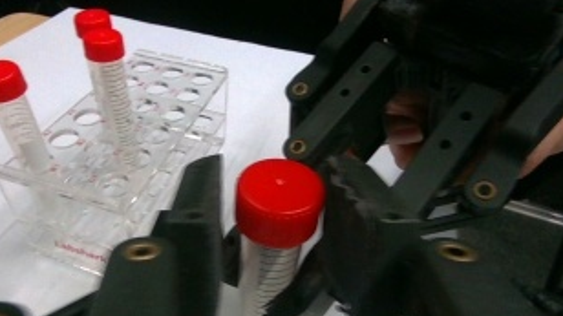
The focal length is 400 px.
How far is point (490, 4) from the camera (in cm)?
11.7
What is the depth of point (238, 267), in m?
0.128
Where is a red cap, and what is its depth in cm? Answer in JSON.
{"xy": [278, 201], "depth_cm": 8.4}
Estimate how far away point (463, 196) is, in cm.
10.6
